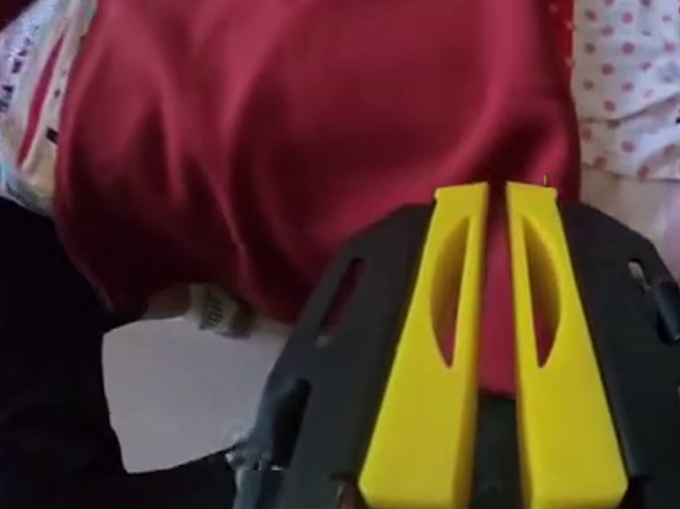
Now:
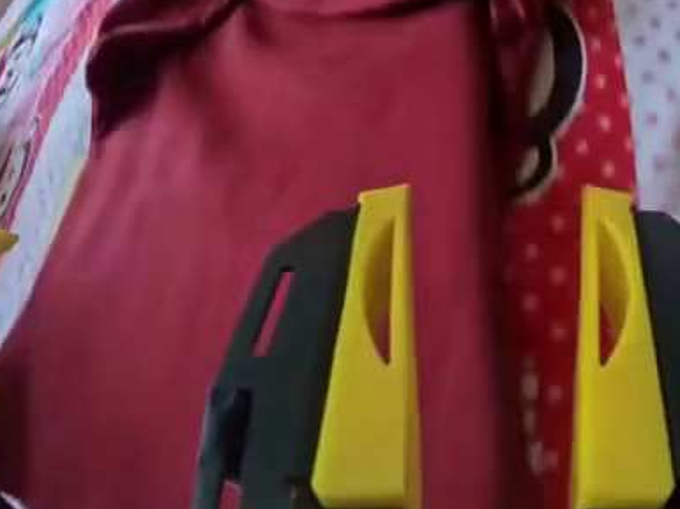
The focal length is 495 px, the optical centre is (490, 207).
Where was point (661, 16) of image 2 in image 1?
out of view
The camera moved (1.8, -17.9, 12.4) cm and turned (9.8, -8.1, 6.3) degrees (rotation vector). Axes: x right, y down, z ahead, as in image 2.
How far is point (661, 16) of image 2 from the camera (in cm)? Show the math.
In image 1: out of view, so can't triangulate
Depth by eye: about 26.5 cm
